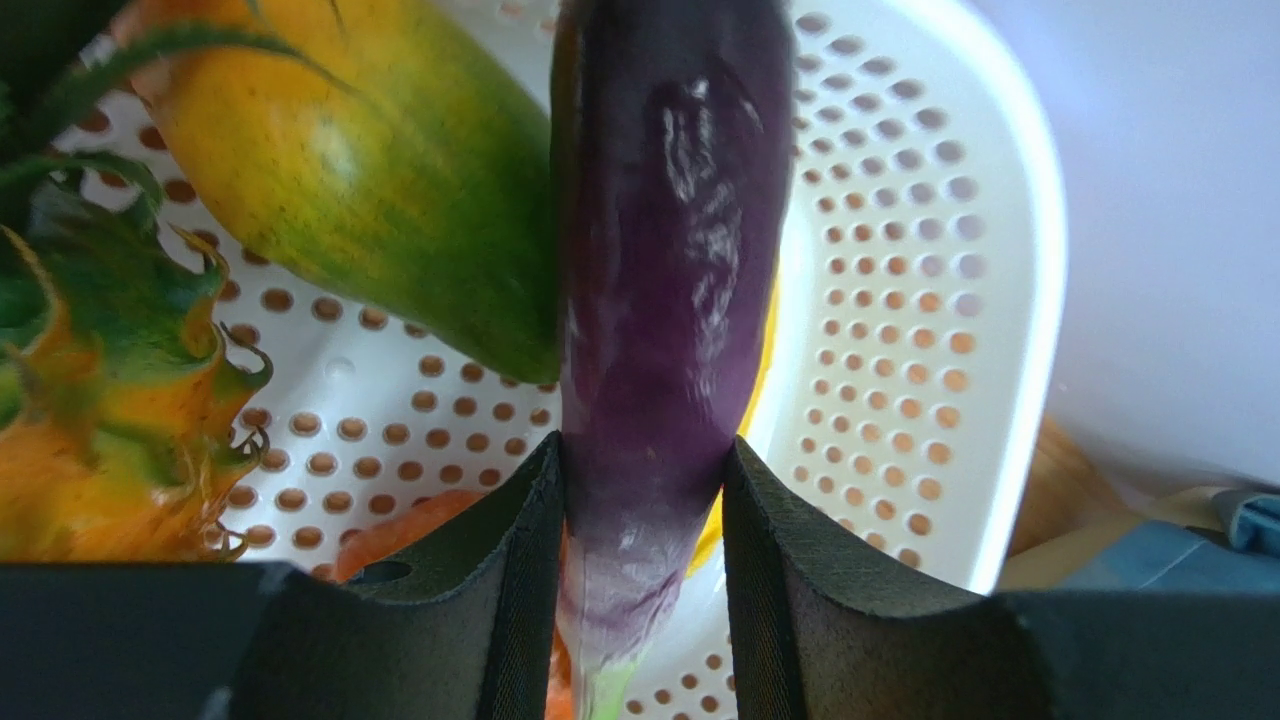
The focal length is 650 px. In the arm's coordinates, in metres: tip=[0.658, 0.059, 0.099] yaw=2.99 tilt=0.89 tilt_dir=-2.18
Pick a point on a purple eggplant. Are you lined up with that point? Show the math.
Purple eggplant: pixel (661, 300)
Where the gripper would land if it went straight down: (547, 404)
Error right in the picture ≈ -0.020 m, ignoring height (the point only appears right of the landing spot because of the viewpoint)
Error up in the picture ≈ 0.034 m
Picture right, in the arm's axes = (cos(yaw), sin(yaw)) = (cos(2.99), sin(2.99)) = (-0.989, 0.151)
Picture up, in the arm's axes = (-sin(yaw), cos(yaw)) = (-0.151, -0.989)
Move = error right × picture right + error up × picture up = -0.020 × (-0.989, 0.151) + 0.034 × (-0.151, -0.989) = (0.015, -0.037) m
Target = tip + move = (0.658, 0.059) + (0.015, -0.037) = (0.673, 0.022) m
Length of the move = √(0.015² + (-0.037)²) = 0.040 m
Lined up (within 0.02 m)? 0.040 ≥ 0.02, so no
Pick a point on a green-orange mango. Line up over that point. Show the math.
Green-orange mango: pixel (376, 180)
Where the gripper would land if it went straight down: (547, 404)
Error right in the picture ≈ -0.056 m
Error up in the picture ≈ 0.056 m
Picture right, in the arm's axes = (cos(yaw), sin(yaw)) = (cos(2.99), sin(2.99)) = (-0.989, 0.151)
Picture up, in the arm's axes = (-sin(yaw), cos(yaw)) = (-0.151, -0.989)
Move = error right × picture right + error up × picture up = -0.056 × (-0.989, 0.151) + 0.056 × (-0.151, -0.989) = (0.047, -0.064) m
Target = tip + move = (0.658, 0.059) + (0.047, -0.064) = (0.705, -0.005) m
Length of the move = √(0.047² + (-0.064)²) = 0.079 m
Lined up before the move (within 0.02 m)? 0.079 ≥ 0.02, so no
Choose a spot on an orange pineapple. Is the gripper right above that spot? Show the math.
Orange pineapple: pixel (105, 390)
Where the gripper would land if it went straight down: (547, 404)
Error right in the picture ≈ -0.094 m
Error up in the picture ≈ 0.021 m
Picture right, in the arm's axes = (cos(yaw), sin(yaw)) = (cos(2.99), sin(2.99)) = (-0.989, 0.151)
Picture up, in the arm's axes = (-sin(yaw), cos(yaw)) = (-0.151, -0.989)
Move = error right × picture right + error up × picture up = -0.094 × (-0.989, 0.151) + 0.021 × (-0.151, -0.989) = (0.090, -0.035) m
Target = tip + move = (0.658, 0.059) + (0.090, -0.035) = (0.748, 0.024) m
Length of the move = √(0.090² + (-0.035)²) = 0.097 m
Lined up (within 0.02 m)? 0.097 ≥ 0.02, so no
